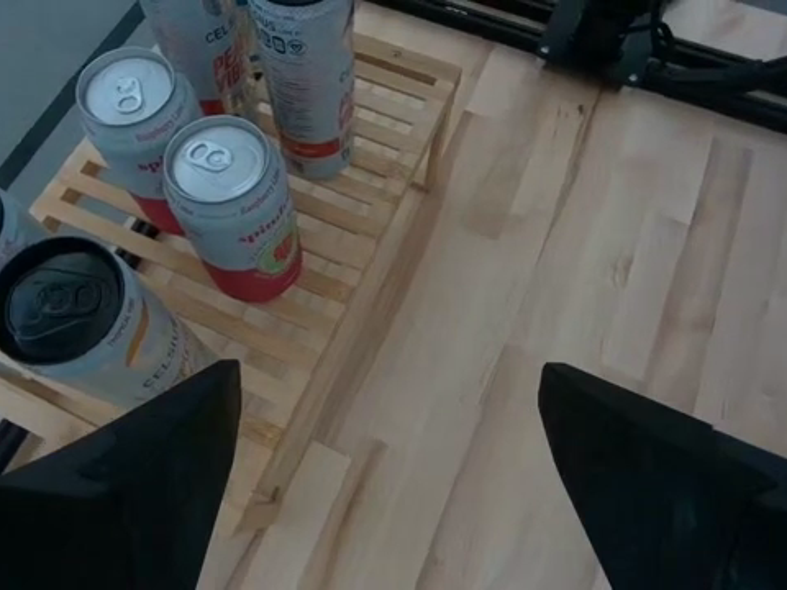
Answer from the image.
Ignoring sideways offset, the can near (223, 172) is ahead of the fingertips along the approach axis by 17.4cm.
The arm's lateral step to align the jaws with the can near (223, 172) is 7.5cm to the left.
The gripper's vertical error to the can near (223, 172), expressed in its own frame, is 2.4cm up.
